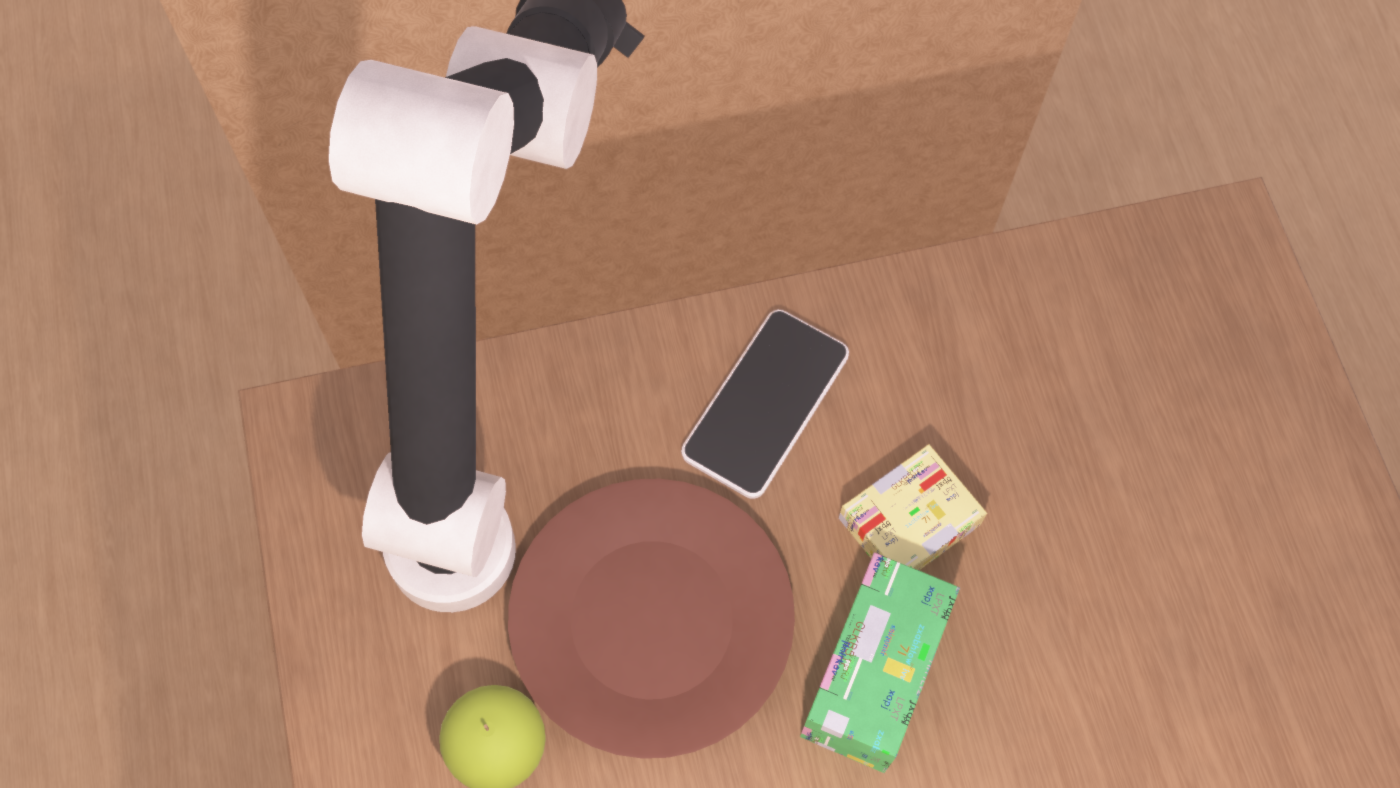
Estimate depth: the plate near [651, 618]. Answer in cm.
117 centimeters

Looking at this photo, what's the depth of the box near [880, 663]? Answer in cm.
110 centimeters

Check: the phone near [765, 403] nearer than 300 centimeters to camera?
Yes

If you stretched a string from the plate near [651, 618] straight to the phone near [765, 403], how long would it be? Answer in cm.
19 centimeters

